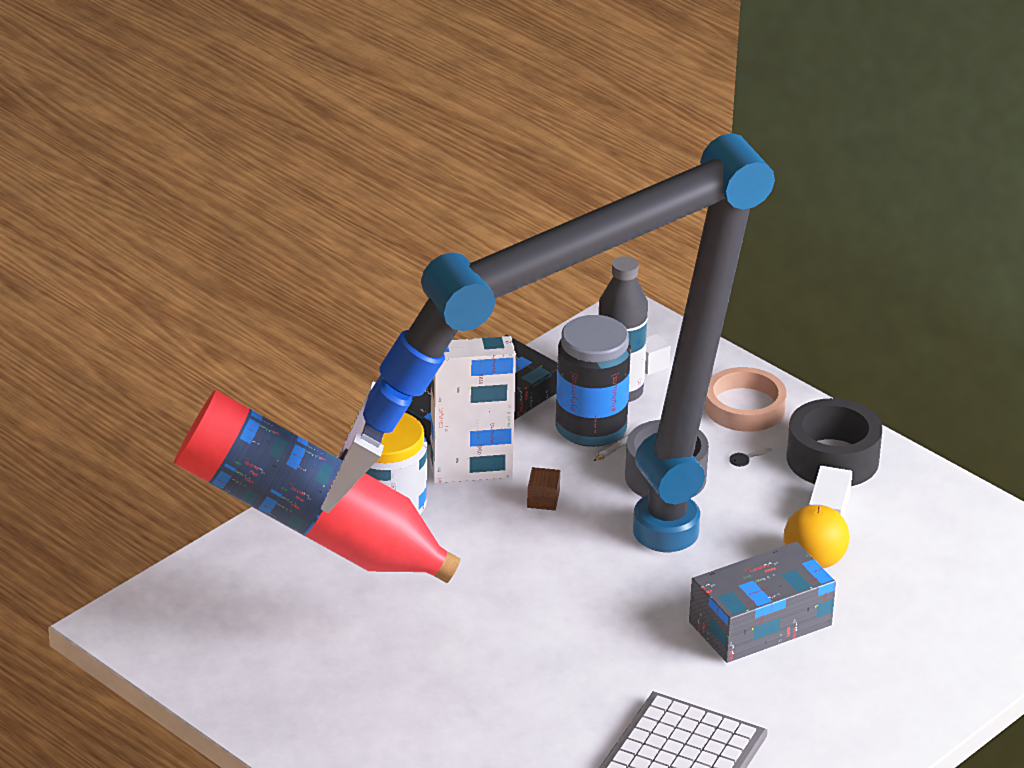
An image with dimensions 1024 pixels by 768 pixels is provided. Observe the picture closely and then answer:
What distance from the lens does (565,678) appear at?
3.647 m

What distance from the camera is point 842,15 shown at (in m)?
4.071

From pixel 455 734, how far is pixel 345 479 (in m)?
0.289

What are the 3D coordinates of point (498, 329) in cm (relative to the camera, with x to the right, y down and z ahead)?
(-2.1, -8.6, 545.0)

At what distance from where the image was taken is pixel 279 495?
11.705 ft

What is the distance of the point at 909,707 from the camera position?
362.1 cm

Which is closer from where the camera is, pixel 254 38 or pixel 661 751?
pixel 661 751

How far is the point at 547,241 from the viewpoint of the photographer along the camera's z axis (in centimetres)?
350.8

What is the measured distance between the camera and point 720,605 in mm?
3651

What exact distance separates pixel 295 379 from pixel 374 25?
1084 mm

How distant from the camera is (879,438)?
391.8cm

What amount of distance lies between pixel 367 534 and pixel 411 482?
246 mm

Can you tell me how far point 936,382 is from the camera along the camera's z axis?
4222mm

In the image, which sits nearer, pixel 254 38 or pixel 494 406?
pixel 494 406

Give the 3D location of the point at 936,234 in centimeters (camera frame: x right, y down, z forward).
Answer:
(50.4, -17.8, 411.4)

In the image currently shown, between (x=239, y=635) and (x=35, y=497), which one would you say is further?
(x=35, y=497)

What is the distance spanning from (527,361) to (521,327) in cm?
141.2
